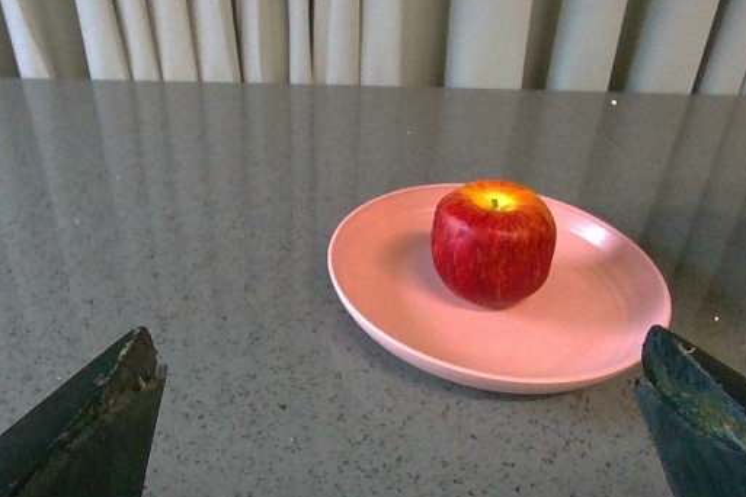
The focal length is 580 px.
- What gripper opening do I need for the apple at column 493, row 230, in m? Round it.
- 0.07 m, roughly.
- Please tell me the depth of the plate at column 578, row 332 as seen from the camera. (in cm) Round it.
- It's 33 cm away.
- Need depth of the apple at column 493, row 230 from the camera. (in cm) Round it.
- The apple at column 493, row 230 sits about 31 cm away.
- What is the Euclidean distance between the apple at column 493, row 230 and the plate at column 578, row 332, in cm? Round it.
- They're about 8 cm apart.
